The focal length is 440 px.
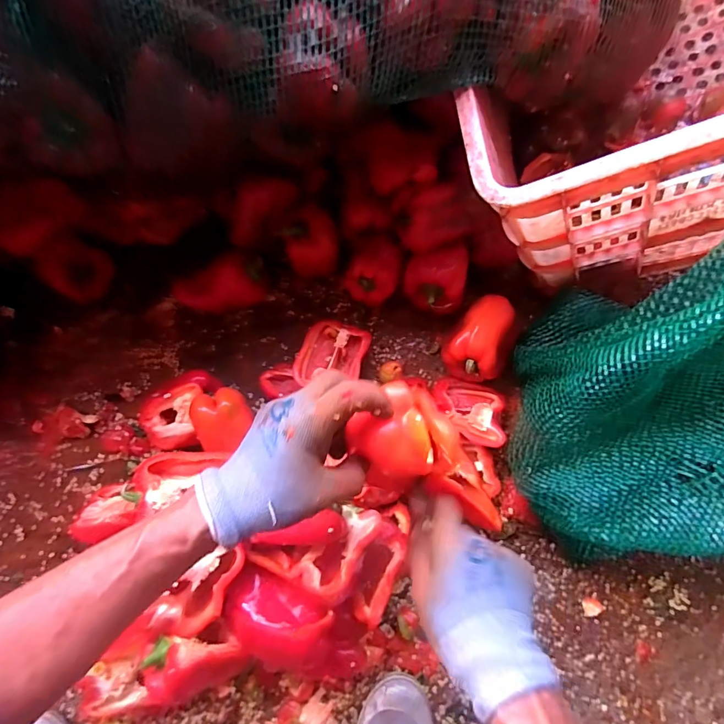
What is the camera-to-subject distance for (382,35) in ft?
1.12

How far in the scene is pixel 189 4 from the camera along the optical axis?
313 millimetres

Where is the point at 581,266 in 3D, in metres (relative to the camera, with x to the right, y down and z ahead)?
(0.253, -0.110, 0.504)

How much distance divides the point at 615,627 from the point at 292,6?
70.6cm

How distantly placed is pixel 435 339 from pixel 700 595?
440 mm

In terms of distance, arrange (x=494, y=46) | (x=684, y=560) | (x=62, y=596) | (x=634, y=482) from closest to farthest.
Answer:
(x=62, y=596), (x=494, y=46), (x=634, y=482), (x=684, y=560)

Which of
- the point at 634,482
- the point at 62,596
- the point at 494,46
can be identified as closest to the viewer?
the point at 62,596

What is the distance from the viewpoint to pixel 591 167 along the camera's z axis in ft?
1.06

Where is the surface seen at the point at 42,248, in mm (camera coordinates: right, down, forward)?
(-392, -139, 533)

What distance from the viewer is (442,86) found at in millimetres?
385

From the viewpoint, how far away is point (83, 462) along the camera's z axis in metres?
0.56

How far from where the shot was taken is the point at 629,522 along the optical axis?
0.44m

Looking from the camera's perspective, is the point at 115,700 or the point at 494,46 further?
the point at 115,700

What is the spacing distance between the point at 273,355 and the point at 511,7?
43.9 cm

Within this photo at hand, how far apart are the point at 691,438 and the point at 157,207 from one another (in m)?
0.62

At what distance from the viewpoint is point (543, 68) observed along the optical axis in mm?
388

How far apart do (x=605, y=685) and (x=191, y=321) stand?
2.218 feet

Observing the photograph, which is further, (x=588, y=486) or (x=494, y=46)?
(x=588, y=486)

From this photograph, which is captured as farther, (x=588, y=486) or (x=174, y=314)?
(x=174, y=314)

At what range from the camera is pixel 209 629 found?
475 millimetres

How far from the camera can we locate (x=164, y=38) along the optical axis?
0.33 m

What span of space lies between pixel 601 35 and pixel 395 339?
37.6 cm

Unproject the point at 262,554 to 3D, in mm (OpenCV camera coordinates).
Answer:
(-107, 205, 465)
